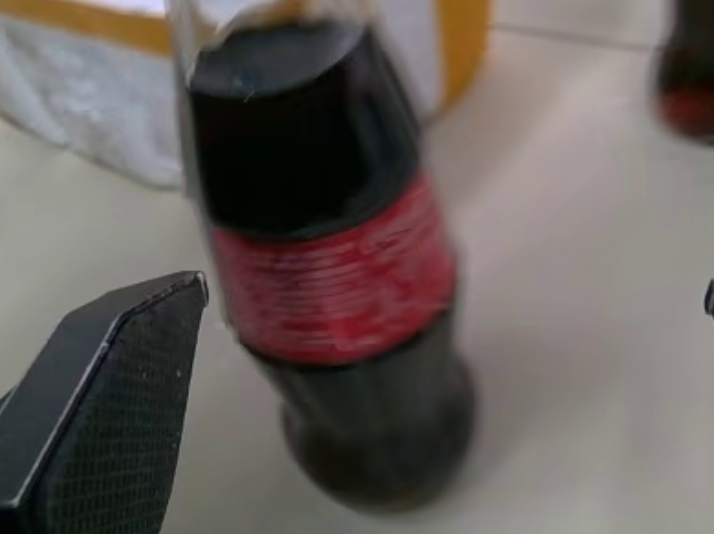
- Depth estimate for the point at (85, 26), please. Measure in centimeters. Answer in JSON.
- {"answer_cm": 25}
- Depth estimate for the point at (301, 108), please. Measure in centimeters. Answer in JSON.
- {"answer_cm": 12}
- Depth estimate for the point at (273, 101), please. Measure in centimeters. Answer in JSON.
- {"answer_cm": 12}
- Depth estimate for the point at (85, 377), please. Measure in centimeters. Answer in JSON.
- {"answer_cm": 7}
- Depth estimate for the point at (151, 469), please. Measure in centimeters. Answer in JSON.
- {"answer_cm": 8}
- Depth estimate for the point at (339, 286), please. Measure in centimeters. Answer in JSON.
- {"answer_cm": 14}
